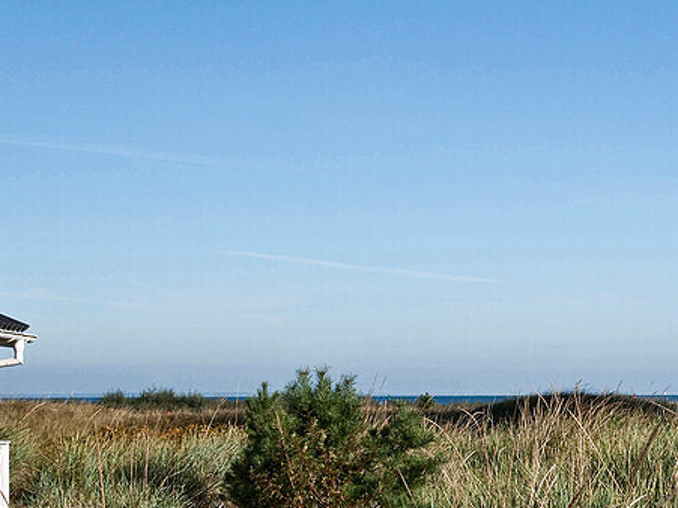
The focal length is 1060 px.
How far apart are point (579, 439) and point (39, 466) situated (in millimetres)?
10759

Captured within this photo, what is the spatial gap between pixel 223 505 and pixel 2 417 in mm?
7737

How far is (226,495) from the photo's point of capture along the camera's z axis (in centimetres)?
753

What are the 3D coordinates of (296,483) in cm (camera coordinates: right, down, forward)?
(-26, 144, 655)

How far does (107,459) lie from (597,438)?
311 inches

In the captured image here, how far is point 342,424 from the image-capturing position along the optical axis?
7041 mm

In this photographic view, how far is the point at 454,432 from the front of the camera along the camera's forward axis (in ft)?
30.7

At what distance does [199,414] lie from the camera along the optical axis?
26.0 metres

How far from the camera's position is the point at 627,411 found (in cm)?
1084

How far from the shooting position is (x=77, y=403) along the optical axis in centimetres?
2615

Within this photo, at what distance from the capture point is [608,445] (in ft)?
24.0

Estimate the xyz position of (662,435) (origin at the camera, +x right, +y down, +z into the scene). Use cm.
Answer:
(253, 141, 798)

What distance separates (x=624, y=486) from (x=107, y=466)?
8.53 m

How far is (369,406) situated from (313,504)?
4.73 feet

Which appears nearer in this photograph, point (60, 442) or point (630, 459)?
point (630, 459)

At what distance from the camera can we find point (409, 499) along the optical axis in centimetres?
590

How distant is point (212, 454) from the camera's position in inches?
555

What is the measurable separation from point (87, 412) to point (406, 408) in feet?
49.9

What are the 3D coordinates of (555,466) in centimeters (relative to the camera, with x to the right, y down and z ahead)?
(111, 110, 529)
